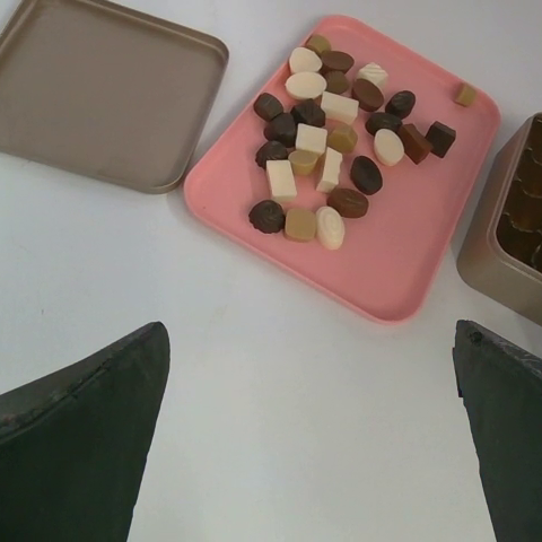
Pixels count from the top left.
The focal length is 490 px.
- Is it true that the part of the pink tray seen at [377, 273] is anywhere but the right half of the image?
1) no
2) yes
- 1) no
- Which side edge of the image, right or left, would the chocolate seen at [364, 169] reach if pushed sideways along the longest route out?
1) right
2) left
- 2) left
